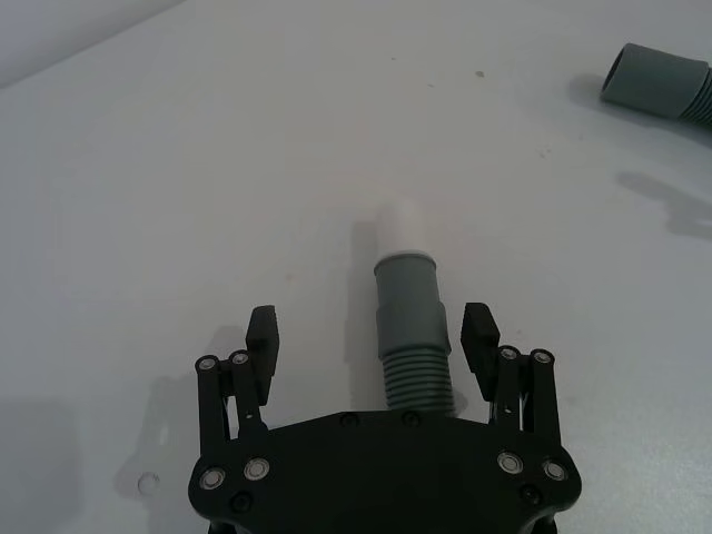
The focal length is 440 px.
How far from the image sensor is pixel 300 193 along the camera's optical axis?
8.32 inches

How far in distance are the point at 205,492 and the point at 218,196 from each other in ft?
0.483

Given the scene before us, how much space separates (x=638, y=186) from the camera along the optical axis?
22.4cm

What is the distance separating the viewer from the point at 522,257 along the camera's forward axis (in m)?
0.197

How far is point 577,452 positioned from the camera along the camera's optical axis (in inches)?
6.34

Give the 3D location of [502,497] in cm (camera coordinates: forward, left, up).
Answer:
(8.9, -3.0, -4.7)

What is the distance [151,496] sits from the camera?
155 millimetres

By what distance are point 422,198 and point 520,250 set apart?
0.166ft

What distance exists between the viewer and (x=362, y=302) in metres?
0.191

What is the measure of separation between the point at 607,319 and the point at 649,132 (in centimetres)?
12.6

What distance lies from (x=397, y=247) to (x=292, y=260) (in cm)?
5.0

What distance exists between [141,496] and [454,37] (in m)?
0.280

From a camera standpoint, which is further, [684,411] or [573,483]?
[684,411]

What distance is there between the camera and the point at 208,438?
0.114m

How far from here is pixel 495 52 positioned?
0.259 metres

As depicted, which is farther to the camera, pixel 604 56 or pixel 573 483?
pixel 604 56

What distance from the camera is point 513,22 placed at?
0.274 meters

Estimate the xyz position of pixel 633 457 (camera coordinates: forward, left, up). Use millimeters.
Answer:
(162, -104, -71)

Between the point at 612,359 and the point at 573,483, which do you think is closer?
the point at 573,483

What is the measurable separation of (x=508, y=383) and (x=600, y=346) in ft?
0.245

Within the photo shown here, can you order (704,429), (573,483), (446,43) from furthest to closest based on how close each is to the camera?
(446,43)
(704,429)
(573,483)

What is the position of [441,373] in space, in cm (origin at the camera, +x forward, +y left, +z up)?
(15.2, -3.0, -3.6)

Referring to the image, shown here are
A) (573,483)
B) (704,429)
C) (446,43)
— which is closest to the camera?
(573,483)
